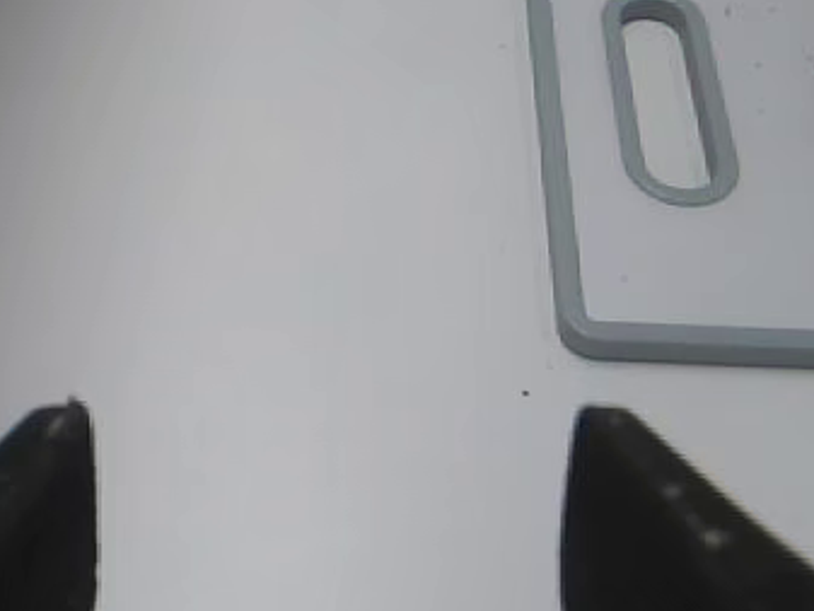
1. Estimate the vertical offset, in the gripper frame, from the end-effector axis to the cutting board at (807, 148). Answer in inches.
You'd move 2.7 inches down.
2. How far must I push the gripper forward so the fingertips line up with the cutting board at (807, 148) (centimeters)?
It's 30.8 centimeters.
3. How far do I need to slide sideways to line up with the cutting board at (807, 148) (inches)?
Approximately 7.0 inches right.
